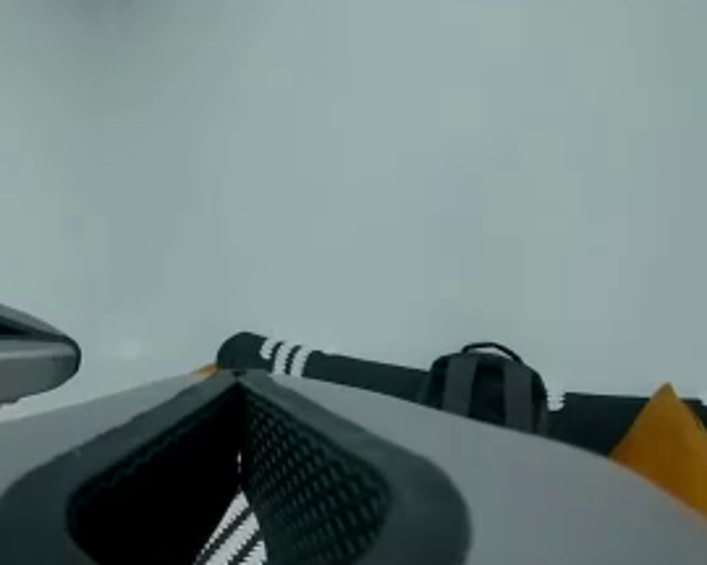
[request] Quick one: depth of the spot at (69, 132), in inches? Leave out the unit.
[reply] 51.6
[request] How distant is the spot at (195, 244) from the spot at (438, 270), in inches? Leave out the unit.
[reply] 33.1
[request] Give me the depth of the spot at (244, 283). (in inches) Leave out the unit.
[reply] 51.3
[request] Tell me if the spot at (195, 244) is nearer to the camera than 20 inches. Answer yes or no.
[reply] No
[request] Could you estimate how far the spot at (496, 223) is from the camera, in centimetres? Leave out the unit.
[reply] 100.2
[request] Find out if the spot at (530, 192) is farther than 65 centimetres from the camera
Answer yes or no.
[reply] Yes
